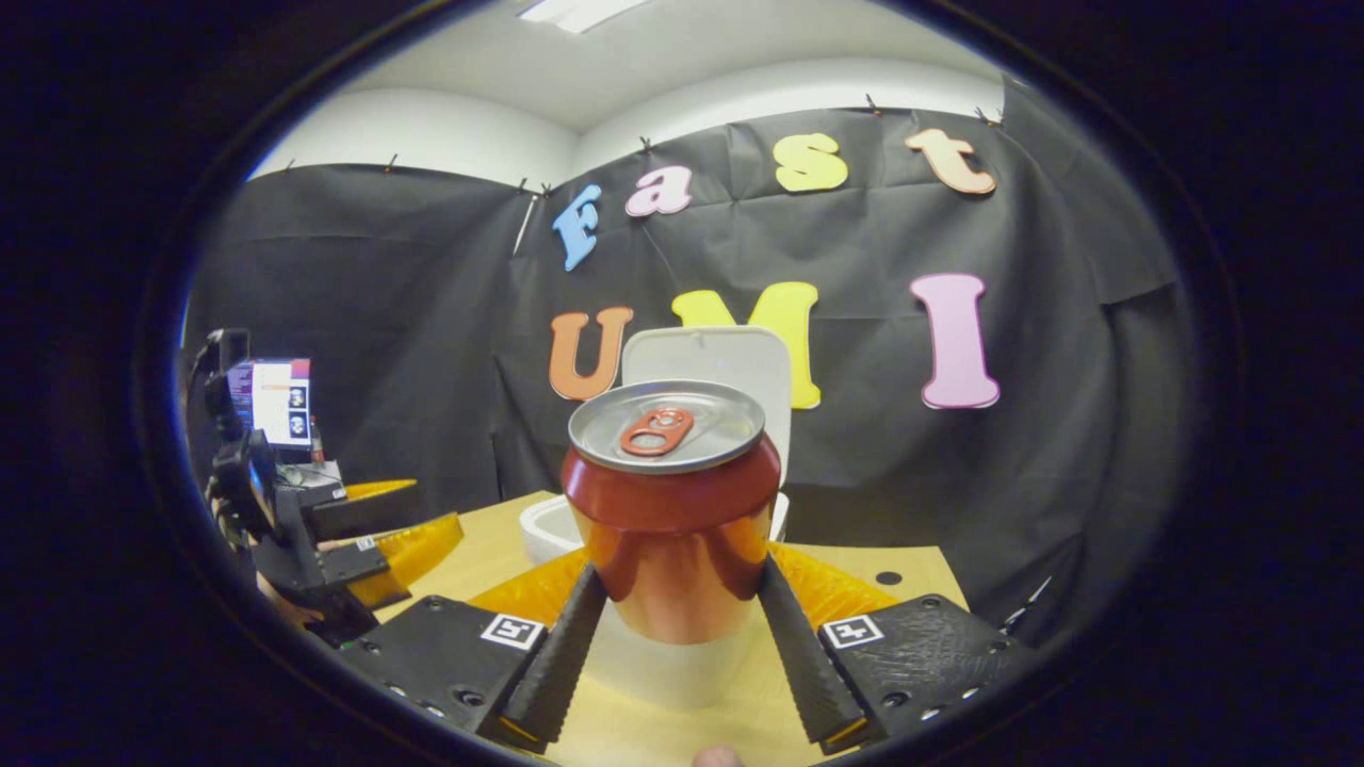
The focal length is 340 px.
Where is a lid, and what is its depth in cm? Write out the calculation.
Location: (661, 427)
Endpoints: (568, 427), (762, 427)
Size in the image = 762 - 568 = 194 px
Real size: about 5.3 cm
Distance = focal length * real size / size in the image = 340 * 5.3 / 194 = 9.3 cm
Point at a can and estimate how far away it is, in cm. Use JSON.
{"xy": [669, 475], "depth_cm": 7.7}
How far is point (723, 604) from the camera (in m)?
0.10
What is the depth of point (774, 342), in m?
0.31
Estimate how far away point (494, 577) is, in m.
0.48
